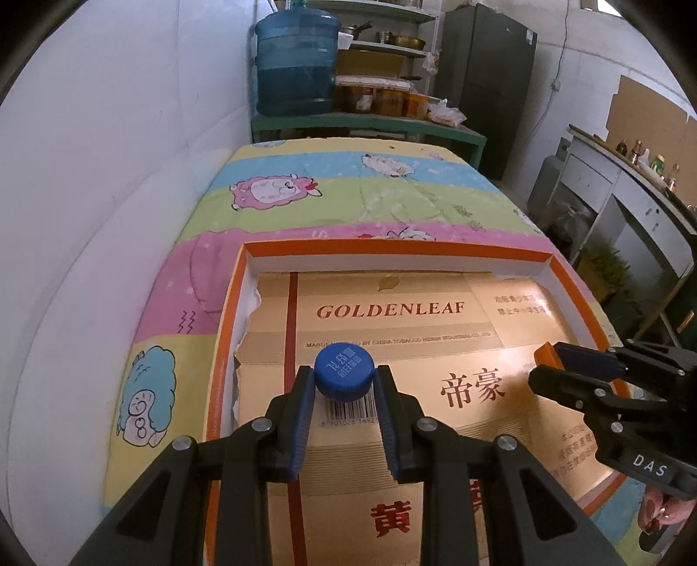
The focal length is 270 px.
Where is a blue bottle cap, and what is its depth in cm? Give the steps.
Position in the image: (344, 368)
Endpoints: (344, 342), (344, 402)
Apparent span = 402 - 342 = 60 px
Physical span ≈ 2.9 cm
Depth = focal length · physical span / apparent span = 270 · 2.9 / 60 = 13.1 cm
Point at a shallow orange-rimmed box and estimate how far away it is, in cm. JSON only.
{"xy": [303, 256], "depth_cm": 19.9}
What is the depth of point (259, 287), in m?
0.198
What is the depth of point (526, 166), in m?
1.558
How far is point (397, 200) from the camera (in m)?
0.310
